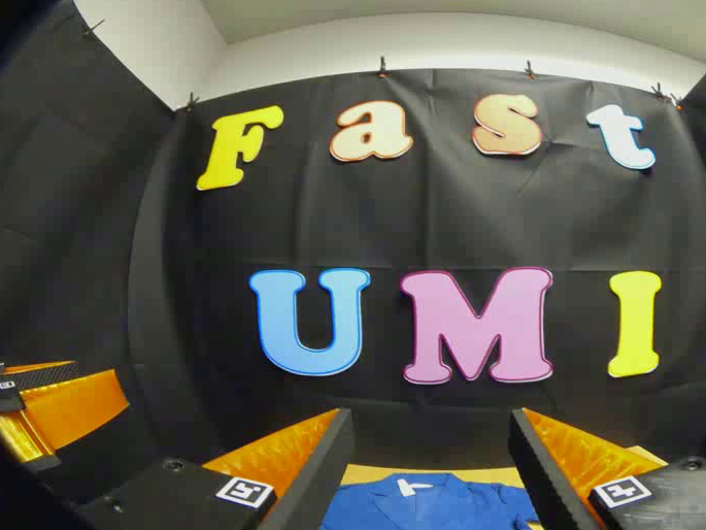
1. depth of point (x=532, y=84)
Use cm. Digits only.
92.3
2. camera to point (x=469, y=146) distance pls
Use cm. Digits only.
91.1
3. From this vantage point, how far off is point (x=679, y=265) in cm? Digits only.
62.5
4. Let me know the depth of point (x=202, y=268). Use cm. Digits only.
101.2
